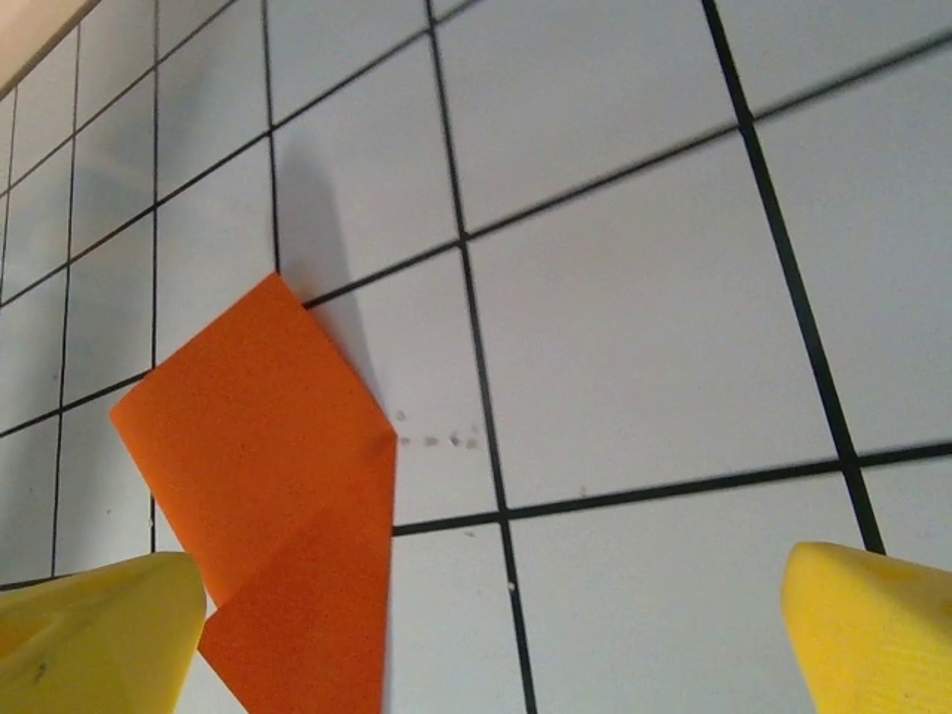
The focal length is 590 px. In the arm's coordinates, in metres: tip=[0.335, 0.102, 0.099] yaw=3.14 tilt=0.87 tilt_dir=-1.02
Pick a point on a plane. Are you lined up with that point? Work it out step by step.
Plane: at (277, 475)
Spot straight below the gripper: (655, 545)
Gap right in the picture ≈ -0.139 m
Gap up in the picture ≈ 0.026 m
Picture right, in the arm's axes = (cos(yaw), sin(yaw)) = (cos(3.14), sin(3.14)) = (-1.000, 0.002)
Picture up, in the arm's axes = (-sin(yaw), cos(yaw)) = (-0.002, -1.000)
Move = gap right × picture right + gap up × picture up = -0.139 × (-1.000, 0.002) + 0.026 × (-0.002, -1.000) = (0.139, -0.026) m
Target = tip + move = (0.335, 0.102) + (0.139, -0.026) = (0.474, 0.076) m
Length of the move = √(0.139² + (-0.026)²) = 0.141 m
Lined up (within 0.02 m)? 0.141 ≥ 0.02, so no
